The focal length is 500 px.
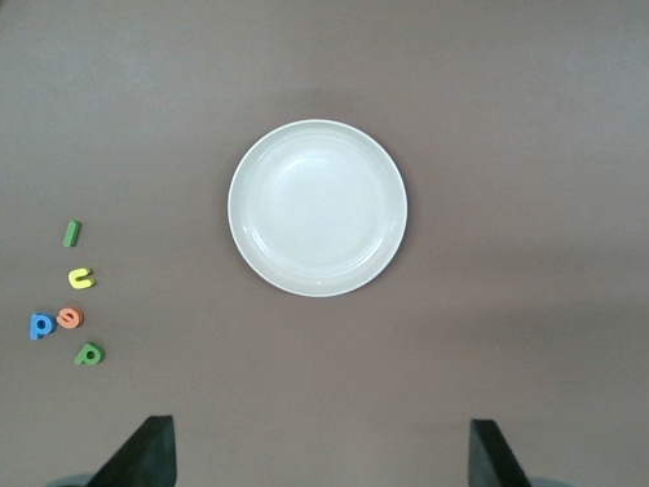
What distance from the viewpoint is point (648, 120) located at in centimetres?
53.8

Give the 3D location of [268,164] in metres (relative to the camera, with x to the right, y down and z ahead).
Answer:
(-0.062, -0.088, 0.568)

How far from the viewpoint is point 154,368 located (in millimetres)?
636

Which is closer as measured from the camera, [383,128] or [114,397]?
[383,128]

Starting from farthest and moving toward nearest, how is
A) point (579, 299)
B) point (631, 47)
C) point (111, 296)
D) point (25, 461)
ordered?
point (25, 461), point (111, 296), point (579, 299), point (631, 47)

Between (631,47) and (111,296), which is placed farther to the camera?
(111,296)

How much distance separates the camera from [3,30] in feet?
1.868

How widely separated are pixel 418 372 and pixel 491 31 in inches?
15.94

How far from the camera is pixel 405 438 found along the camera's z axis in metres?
0.630

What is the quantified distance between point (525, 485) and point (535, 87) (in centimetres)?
52.3

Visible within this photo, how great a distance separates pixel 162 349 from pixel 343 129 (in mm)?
347

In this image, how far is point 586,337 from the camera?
589 mm

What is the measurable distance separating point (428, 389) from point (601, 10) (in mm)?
477

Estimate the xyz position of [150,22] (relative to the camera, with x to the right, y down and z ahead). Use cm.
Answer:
(-18.8, -24.0, 55.6)

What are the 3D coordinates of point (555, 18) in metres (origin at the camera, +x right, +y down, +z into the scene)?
(0.251, -0.245, 0.526)

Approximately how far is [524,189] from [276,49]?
0.320m

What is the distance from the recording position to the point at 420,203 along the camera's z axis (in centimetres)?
57.3

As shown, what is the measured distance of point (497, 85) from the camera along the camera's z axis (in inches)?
21.39

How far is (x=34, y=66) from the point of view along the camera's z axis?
57.4 centimetres

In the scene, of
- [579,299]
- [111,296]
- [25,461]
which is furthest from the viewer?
[25,461]

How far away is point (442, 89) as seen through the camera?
1.798 ft

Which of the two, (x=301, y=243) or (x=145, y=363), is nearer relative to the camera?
(x=301, y=243)

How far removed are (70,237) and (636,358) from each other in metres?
0.701
